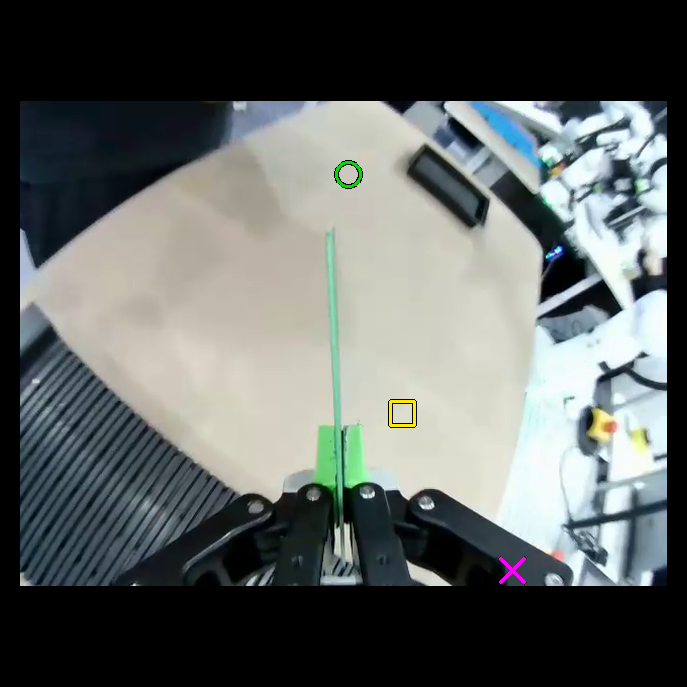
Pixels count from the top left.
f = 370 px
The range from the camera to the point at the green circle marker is 54.4 centimeters.
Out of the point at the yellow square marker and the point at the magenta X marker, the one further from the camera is the point at the yellow square marker.
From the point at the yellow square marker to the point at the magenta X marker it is 34.3 centimeters.
